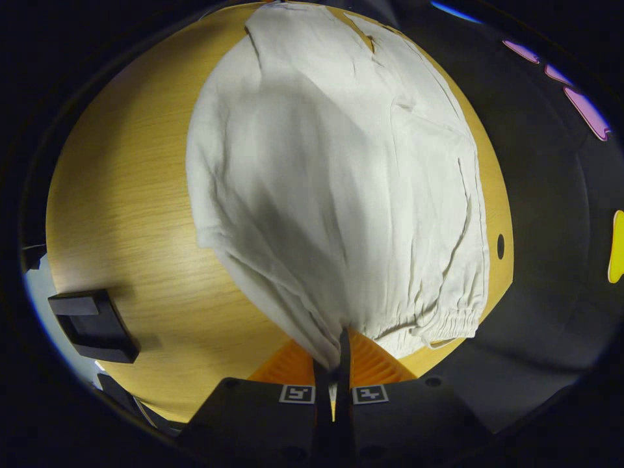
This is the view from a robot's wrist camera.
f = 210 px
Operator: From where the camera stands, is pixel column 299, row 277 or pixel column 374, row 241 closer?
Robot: pixel column 299, row 277
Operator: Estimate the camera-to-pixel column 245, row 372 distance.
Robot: approximately 12.0 centimetres
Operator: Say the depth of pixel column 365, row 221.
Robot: approximately 16.1 centimetres
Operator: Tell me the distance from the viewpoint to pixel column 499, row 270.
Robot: approximately 29.2 centimetres
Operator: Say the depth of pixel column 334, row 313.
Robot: approximately 14.1 centimetres
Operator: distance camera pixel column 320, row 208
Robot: approximately 14.7 centimetres
